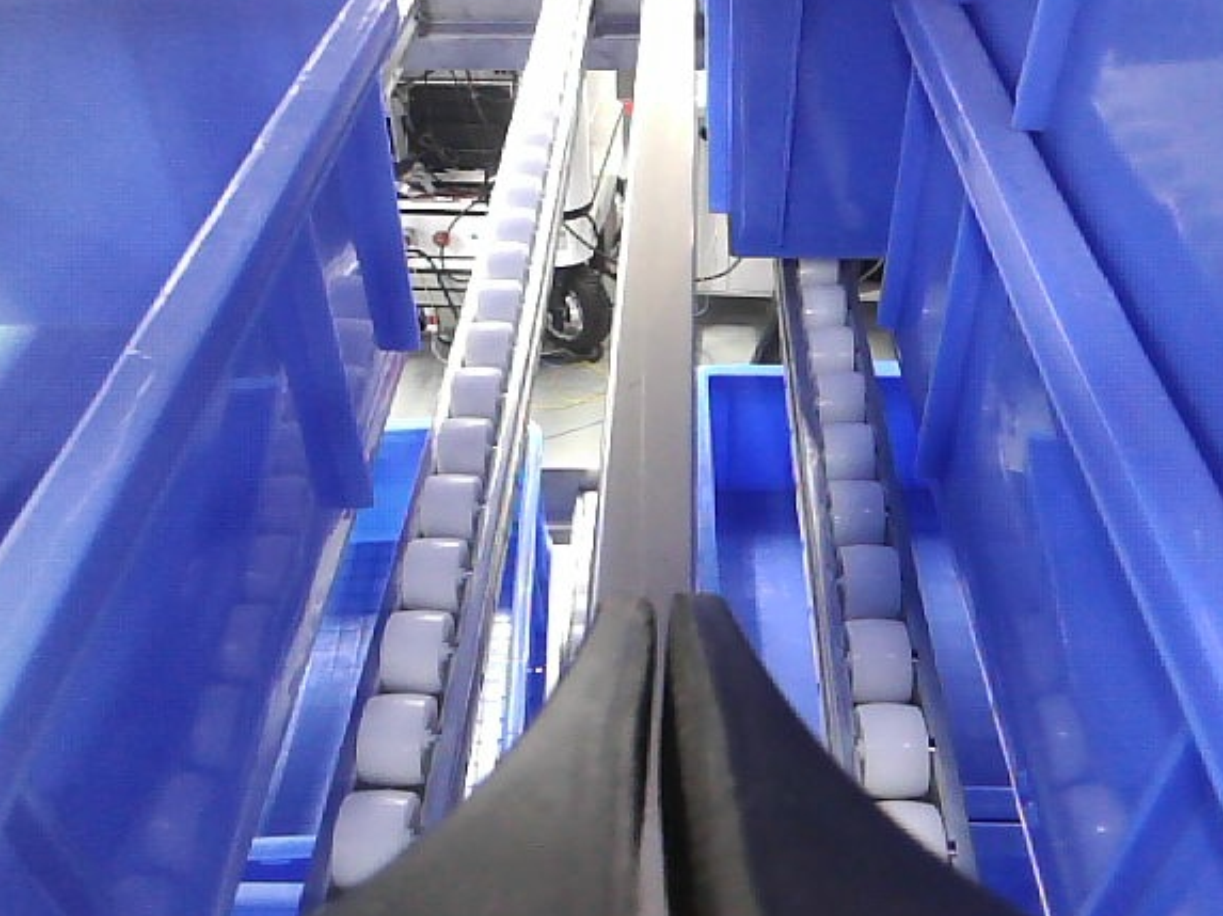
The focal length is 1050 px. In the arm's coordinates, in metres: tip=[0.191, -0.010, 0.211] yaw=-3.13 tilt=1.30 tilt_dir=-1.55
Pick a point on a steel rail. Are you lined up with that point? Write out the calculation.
Steel rail: at (654, 317)
Going straight down, the gripper lands at: (656, 914)
Gap right in the image ~ 0.000 m
Gap up in the image ~ 0.351 m
Image right, in the arm's axes = (cos(yaw), sin(yaw)) = (cos(-3.13), sin(-3.13)) = (-1.000, -0.012)
Image up, in the arm's axes = (-sin(yaw), cos(yaw)) = (0.012, -1.000)
Move = gap right * image right + gap up * image up = 0.000 * (-1.000, -0.012) + 0.351 * (0.012, -1.000) = (0.004, -0.351) m
New position = tip + move = (0.191, -0.010) + (0.004, -0.351) = (0.195, -0.361) m
Length of the move = sqrt(0.004**2 + (-0.351)**2) = 0.351 m
Lined up (within 0.02 m)? 0.351 >= 0.02, so no
